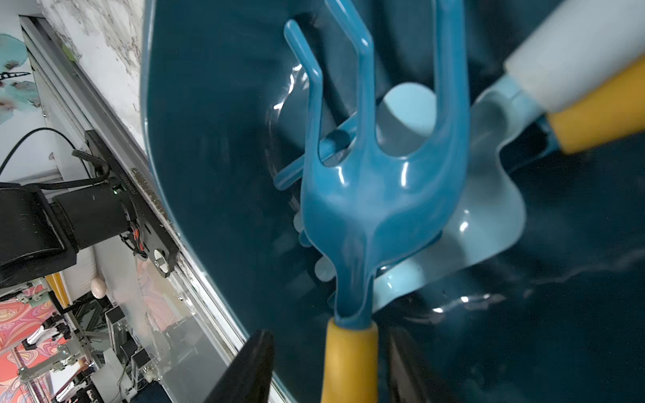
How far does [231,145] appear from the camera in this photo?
5.19 inches

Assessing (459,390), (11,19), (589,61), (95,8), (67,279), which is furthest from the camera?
(67,279)

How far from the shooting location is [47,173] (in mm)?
547

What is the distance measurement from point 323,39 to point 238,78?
40mm

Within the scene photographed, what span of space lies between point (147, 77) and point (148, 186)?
265mm

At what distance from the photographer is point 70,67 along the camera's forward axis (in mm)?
346

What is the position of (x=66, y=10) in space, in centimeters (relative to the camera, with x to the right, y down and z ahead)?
(-27.6, -19.2, 28.2)

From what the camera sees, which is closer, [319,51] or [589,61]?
[589,61]

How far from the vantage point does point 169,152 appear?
111 mm

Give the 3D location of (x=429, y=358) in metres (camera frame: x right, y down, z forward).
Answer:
(0.050, 0.068, 0.126)

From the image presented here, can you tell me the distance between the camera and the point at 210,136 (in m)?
0.122

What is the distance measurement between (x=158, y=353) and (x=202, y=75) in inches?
25.01

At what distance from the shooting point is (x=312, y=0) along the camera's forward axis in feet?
0.341

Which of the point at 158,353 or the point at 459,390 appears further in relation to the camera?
the point at 158,353

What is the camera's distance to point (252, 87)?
126mm

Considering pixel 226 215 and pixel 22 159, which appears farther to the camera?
pixel 22 159

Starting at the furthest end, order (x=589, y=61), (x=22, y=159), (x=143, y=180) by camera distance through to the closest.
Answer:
(x=22, y=159) → (x=143, y=180) → (x=589, y=61)

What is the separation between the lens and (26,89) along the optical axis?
436 mm

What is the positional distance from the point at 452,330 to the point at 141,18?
0.286m

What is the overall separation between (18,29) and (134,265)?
36.4 cm

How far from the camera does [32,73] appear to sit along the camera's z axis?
427mm

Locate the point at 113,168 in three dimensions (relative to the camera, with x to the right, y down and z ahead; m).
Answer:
(-0.260, -0.038, 0.330)

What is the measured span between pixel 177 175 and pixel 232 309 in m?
0.059
